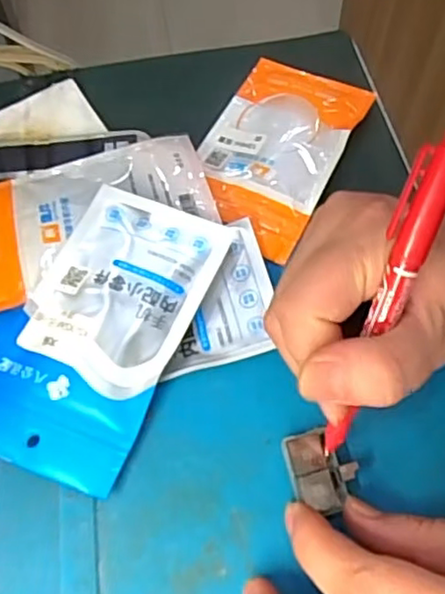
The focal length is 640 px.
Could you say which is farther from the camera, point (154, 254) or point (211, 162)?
point (211, 162)

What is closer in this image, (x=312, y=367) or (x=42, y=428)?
(x=312, y=367)

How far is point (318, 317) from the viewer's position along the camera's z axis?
22.0 centimetres

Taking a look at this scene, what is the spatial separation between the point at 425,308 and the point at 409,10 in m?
0.833

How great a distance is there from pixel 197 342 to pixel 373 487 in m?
0.093

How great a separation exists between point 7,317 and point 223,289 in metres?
0.094

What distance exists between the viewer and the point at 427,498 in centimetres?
25.9

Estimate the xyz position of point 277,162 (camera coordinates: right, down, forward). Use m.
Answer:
(0.030, -0.071, 0.326)

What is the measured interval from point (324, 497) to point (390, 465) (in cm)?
3.1

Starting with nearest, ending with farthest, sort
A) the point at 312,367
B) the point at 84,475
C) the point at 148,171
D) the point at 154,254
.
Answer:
the point at 312,367 → the point at 84,475 → the point at 154,254 → the point at 148,171

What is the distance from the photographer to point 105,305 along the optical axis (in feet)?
0.923

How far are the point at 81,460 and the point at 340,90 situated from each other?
0.762 ft

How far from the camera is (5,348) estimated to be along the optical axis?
0.923ft

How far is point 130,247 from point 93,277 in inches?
0.82

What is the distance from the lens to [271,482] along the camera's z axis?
26.2cm

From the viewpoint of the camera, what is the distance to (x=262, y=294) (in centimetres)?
29.3

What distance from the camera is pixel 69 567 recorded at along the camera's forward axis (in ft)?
0.829

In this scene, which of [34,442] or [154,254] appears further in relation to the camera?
[154,254]

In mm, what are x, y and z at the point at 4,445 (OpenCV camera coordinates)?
(-81, 53, 264)

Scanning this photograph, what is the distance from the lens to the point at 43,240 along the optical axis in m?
0.308

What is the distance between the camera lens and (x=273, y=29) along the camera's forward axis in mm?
1829

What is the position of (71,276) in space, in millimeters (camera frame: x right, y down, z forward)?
(-65, -11, 291)

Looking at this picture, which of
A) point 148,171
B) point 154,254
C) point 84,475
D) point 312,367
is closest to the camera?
point 312,367
